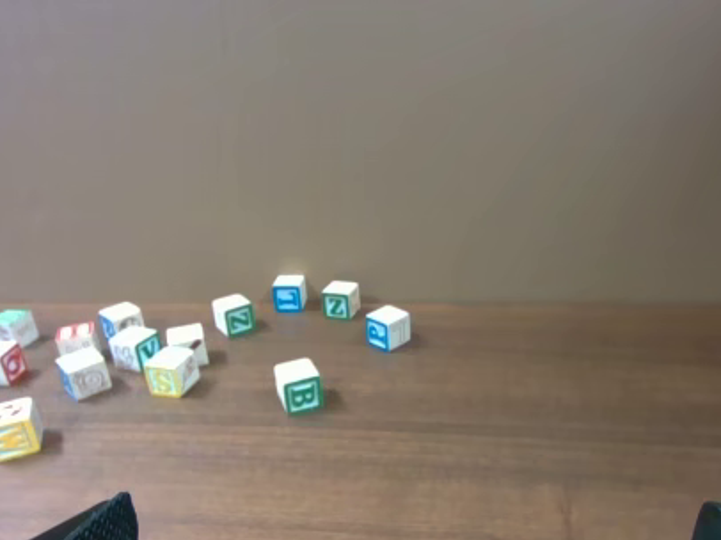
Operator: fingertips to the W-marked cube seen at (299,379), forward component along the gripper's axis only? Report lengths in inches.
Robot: 12.2
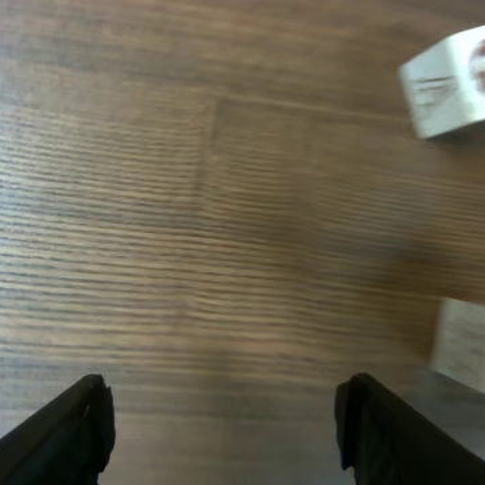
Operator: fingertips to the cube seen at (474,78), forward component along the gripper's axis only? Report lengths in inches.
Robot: 3.3
